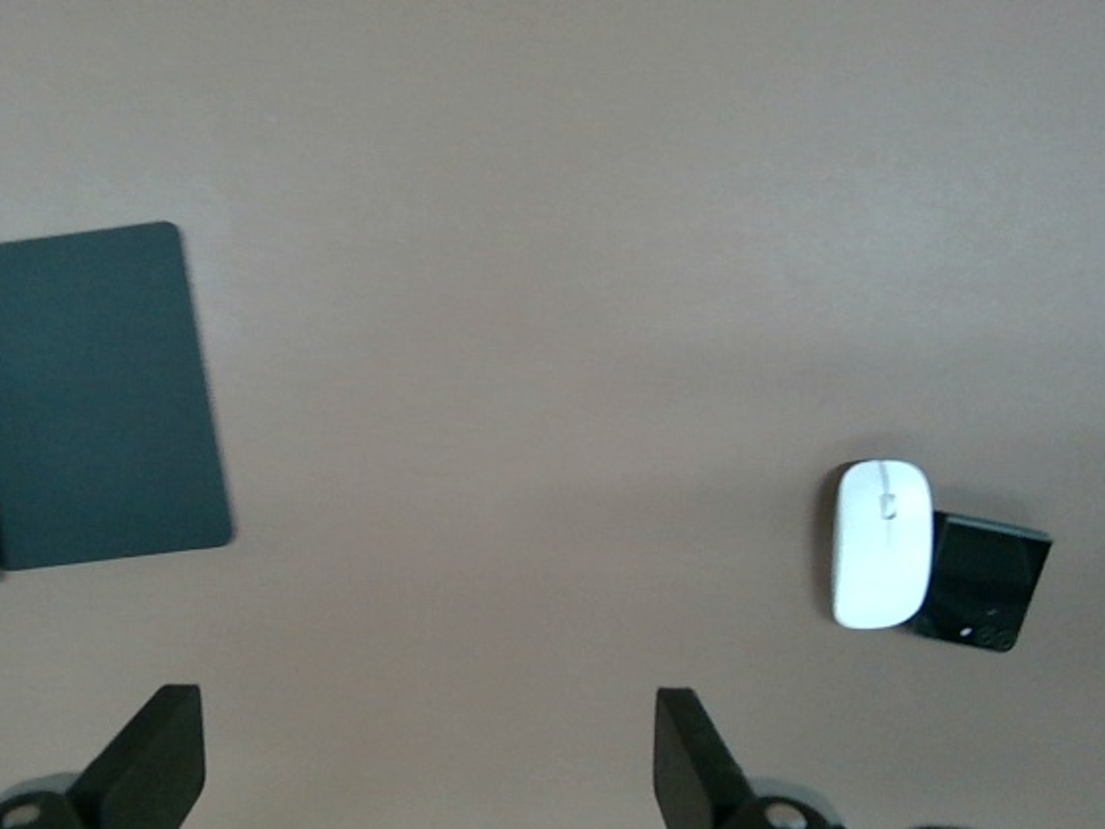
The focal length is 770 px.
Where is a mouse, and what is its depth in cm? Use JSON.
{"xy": [881, 558], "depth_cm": 48.1}
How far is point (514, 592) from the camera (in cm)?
51.0
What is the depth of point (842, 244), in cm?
47.3
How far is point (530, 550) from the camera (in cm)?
50.5
